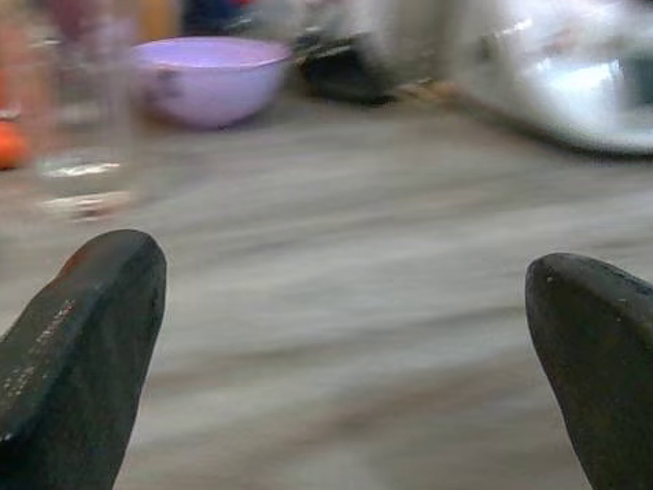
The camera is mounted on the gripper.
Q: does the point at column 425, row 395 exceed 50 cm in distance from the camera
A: no
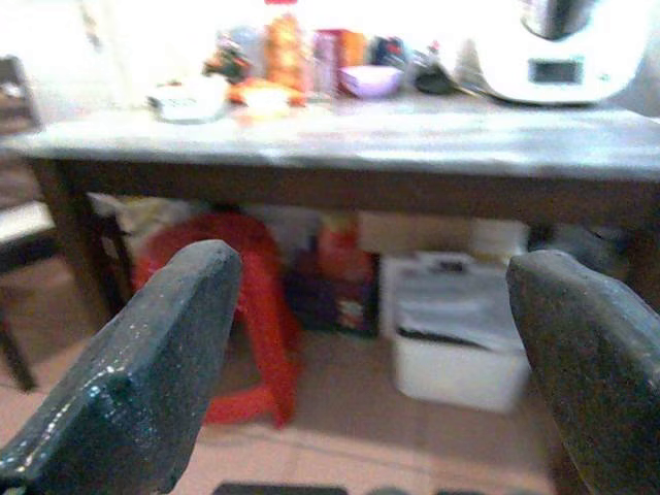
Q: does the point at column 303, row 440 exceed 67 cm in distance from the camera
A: yes
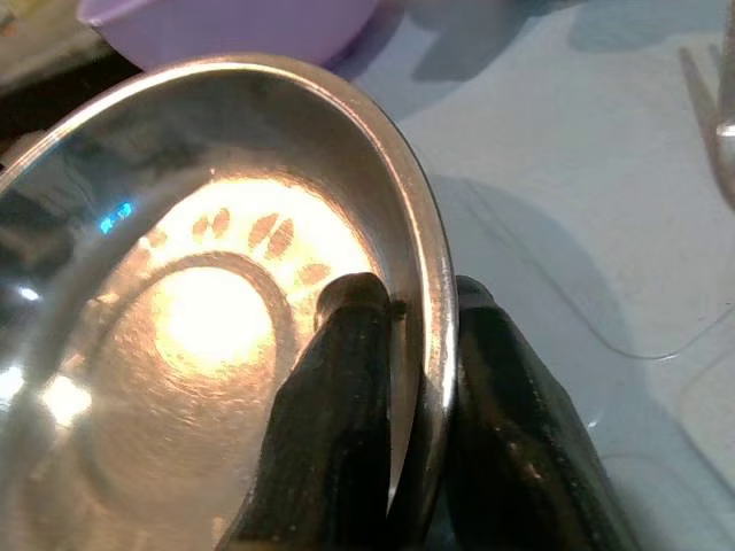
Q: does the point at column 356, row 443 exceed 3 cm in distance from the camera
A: yes
